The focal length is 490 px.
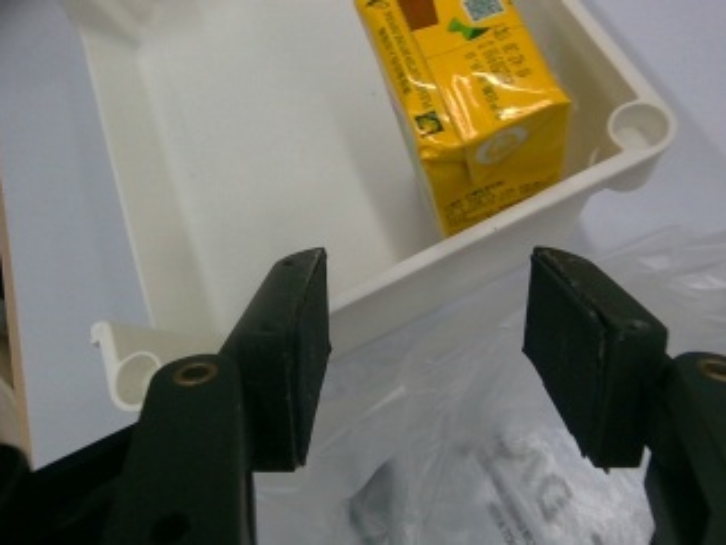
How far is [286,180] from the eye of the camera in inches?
10.41

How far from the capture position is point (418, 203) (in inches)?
9.37

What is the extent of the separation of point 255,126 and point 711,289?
0.784ft

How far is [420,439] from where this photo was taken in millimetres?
202

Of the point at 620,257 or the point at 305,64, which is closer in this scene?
the point at 620,257

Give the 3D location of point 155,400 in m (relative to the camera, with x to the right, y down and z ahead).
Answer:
(-0.027, 0.017, 0.066)

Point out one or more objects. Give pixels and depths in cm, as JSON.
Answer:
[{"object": "carton", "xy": [477, 103], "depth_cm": 12.3}, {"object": "tray", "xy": [203, 146], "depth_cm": 28.8}, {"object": "crumpled bag", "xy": [715, 282], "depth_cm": 18.8}]

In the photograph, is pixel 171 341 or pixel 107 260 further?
pixel 107 260

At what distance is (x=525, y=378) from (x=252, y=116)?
0.669 ft

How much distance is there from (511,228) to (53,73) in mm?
354

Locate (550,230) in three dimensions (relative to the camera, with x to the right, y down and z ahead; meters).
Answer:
(0.067, -0.015, 0.172)

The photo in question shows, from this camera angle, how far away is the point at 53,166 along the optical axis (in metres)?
0.324

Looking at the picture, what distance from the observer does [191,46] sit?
0.317 m

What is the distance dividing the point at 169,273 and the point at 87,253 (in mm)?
75

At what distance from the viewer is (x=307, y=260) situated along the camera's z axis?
0.335ft

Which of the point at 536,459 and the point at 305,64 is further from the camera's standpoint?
the point at 305,64

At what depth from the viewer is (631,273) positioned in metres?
0.200

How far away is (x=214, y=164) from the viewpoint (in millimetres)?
282
